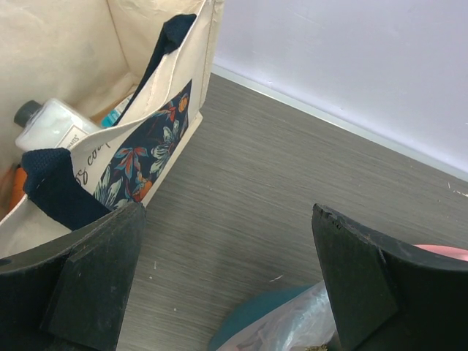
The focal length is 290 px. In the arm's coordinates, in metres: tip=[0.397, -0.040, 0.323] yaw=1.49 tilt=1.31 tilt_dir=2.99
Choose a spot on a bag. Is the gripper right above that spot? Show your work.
Bag: at (83, 53)
Spot straight below the gripper: (179, 271)
Offset right in the image ≈ -0.146 m
Offset up in the image ≈ 0.244 m
Image right, in the arm's axes = (cos(yaw), sin(yaw)) = (cos(1.49), sin(1.49)) = (0.081, 0.997)
Image up, in the arm's axes = (-sin(yaw), cos(yaw)) = (-0.997, 0.081)
Move = offset right * image right + offset up * image up = -0.146 * (0.081, 0.997) + 0.244 * (-0.997, 0.081) = (-0.255, -0.126) m
Goal = tip + move = (0.397, -0.040) + (-0.255, -0.126) = (0.142, -0.166) m
Length of the move = sqrt((-0.255)^2 + (-0.126)^2) = 0.284 m
Lined up (within 0.02 m)? 0.284 >= 0.02, so no
